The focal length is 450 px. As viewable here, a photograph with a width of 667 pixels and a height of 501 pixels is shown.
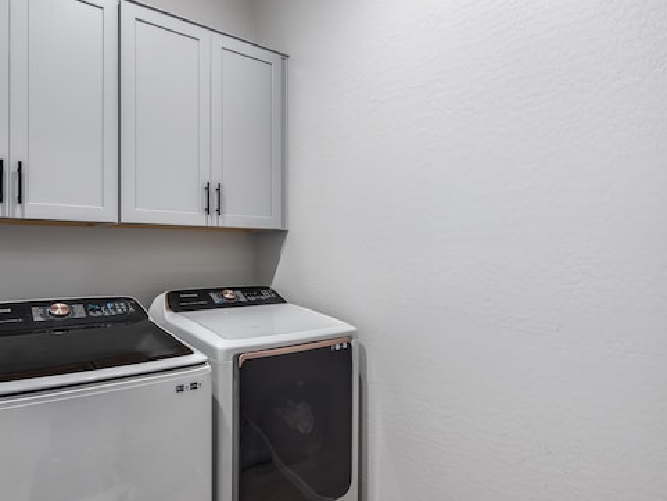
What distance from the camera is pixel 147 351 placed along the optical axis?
1.41m

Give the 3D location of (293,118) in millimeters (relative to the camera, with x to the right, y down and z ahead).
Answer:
(-209, -667, 2297)

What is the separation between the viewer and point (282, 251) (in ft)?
7.81

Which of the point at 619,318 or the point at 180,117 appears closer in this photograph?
the point at 619,318

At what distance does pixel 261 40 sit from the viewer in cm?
252

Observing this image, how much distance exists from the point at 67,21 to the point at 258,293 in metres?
1.37

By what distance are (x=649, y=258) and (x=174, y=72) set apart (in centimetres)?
181

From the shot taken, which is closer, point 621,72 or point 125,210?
point 621,72

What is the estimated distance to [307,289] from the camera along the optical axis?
2.23 meters

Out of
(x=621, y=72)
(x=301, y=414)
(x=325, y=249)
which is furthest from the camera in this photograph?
(x=325, y=249)

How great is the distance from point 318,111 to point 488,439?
1.55 m

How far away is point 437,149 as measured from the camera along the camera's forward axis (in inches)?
67.3

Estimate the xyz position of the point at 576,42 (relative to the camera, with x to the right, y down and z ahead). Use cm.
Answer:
(70, -60, 138)

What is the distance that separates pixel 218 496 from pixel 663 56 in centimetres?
186

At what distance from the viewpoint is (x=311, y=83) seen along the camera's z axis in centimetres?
219

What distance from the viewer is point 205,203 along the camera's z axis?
2.00 metres

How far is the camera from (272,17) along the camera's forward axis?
7.93ft

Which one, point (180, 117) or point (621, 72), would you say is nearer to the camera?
point (621, 72)

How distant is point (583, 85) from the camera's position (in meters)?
1.36

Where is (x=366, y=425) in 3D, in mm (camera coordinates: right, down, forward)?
(140, 757, 1960)

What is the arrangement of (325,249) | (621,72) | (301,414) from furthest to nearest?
(325,249) > (301,414) > (621,72)

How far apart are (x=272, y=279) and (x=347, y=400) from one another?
0.84 meters

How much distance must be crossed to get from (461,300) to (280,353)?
677 millimetres
